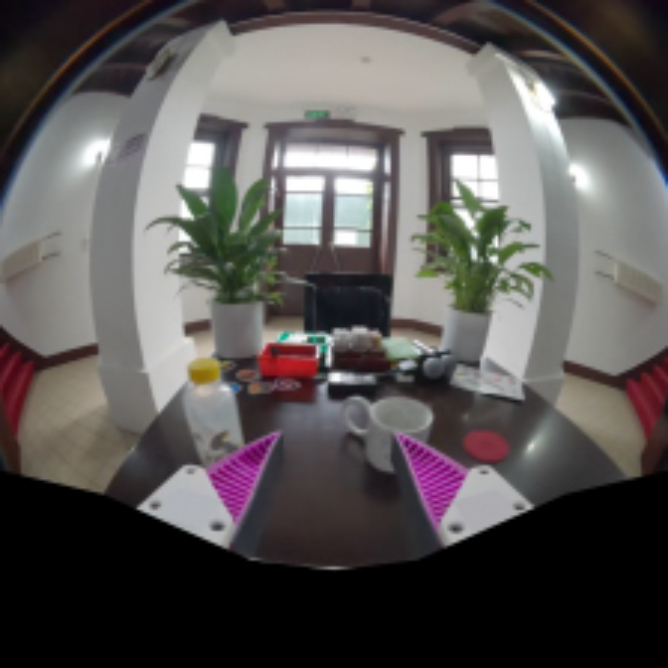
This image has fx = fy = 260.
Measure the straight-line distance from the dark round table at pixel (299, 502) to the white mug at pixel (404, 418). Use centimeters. about 20.3 centimeters
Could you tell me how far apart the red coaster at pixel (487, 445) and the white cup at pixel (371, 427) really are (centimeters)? about 22.2 centimeters
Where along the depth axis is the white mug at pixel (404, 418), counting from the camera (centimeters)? about 38.5 centimeters
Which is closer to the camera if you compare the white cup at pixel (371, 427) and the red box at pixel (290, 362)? the white cup
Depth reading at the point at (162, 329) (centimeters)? about 125.6 centimeters
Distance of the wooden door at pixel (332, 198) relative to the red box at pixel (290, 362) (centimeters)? about 383.8 centimeters
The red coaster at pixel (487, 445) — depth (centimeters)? about 36.0 centimeters
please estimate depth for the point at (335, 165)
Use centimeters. about 355.4 centimeters
